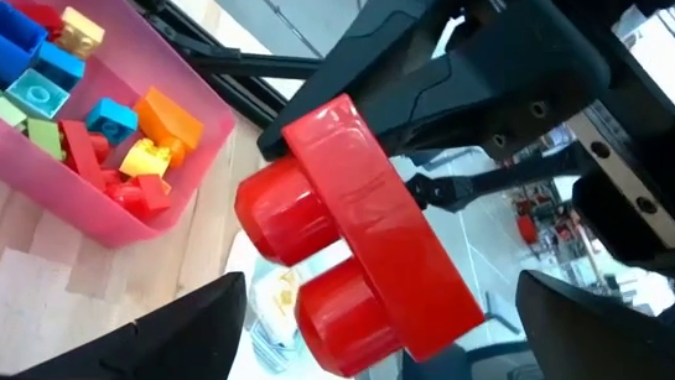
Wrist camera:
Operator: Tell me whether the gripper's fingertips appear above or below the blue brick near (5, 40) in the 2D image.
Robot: below
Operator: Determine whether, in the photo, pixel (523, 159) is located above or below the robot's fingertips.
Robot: above
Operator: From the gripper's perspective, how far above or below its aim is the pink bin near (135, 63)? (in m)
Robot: 0.064 up
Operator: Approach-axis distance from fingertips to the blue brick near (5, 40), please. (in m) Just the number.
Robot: 0.203
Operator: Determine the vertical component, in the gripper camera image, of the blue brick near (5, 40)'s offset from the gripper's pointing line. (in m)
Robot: 0.077 up
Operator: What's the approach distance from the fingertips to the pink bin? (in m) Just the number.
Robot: 0.338
